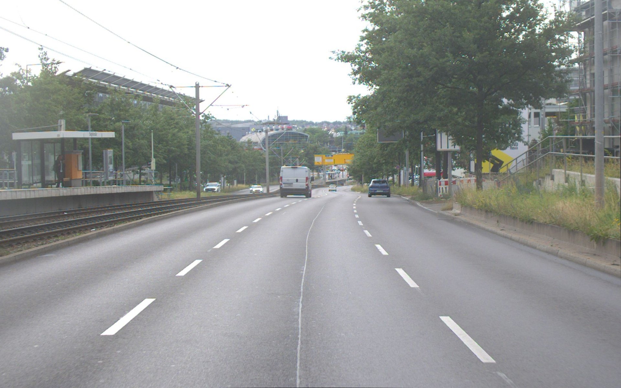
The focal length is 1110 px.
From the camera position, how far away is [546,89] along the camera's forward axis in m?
41.4

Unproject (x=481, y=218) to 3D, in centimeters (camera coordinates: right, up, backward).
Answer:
(572, -95, -3668)

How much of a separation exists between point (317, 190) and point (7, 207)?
35.2m

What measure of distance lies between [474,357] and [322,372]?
1614mm

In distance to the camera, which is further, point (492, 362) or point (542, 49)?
point (542, 49)

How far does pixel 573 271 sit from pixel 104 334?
10.4 meters

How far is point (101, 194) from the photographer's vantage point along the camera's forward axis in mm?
56205

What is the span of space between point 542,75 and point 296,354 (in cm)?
3847

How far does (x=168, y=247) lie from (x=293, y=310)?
11.2 metres

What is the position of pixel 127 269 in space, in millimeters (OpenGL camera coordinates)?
(-3010, -1312, -18415)

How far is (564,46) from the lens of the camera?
42.2 meters

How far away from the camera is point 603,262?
19.1 metres

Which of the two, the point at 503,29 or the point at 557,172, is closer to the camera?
the point at 557,172

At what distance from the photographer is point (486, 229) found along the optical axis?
31.6 meters

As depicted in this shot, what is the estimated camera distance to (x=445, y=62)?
137 feet

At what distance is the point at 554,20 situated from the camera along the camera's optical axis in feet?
139

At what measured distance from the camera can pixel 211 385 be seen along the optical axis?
27.3ft

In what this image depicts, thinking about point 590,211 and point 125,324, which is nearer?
point 125,324

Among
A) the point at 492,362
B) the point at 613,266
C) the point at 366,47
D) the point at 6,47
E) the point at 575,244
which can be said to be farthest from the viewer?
the point at 6,47

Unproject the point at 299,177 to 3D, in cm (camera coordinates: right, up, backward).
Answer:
(-59, 86, -7768)

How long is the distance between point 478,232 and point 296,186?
47.1m

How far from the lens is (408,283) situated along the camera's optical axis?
1638 centimetres

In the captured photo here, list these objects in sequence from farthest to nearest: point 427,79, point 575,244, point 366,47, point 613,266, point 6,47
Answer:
point 6,47
point 366,47
point 427,79
point 575,244
point 613,266
